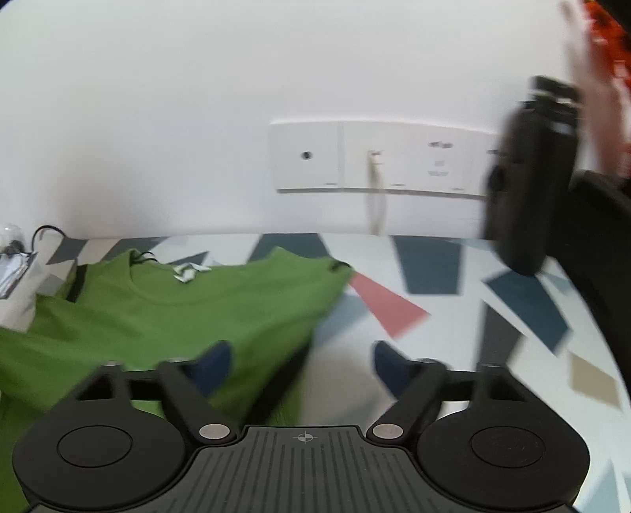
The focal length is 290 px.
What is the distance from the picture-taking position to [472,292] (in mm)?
287

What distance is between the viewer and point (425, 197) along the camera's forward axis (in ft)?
1.185

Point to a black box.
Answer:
[599, 244]

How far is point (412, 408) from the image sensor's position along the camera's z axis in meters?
0.063

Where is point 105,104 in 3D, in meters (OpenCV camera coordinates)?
(-0.299, -0.259, 0.321)

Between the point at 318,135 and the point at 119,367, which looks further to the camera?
the point at 318,135

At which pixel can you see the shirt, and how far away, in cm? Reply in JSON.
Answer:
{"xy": [157, 315], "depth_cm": 28.8}

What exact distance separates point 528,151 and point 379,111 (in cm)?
18.5

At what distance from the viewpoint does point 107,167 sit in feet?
1.260

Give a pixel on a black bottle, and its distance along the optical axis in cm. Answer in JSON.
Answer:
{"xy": [528, 177], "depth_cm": 24.9}

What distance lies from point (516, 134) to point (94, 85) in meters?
0.589

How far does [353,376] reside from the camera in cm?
22.6

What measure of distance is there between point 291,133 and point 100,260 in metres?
0.357

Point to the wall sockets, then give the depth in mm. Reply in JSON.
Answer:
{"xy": [378, 158], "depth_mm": 336}

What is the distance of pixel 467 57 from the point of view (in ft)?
0.791

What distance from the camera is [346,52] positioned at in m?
0.268

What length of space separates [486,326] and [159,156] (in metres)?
0.465

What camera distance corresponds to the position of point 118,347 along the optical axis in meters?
0.252

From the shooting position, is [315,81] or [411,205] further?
[411,205]

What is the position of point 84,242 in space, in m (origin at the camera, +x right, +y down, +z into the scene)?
(-0.421, -0.060, 0.457)

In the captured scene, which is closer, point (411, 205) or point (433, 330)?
point (433, 330)
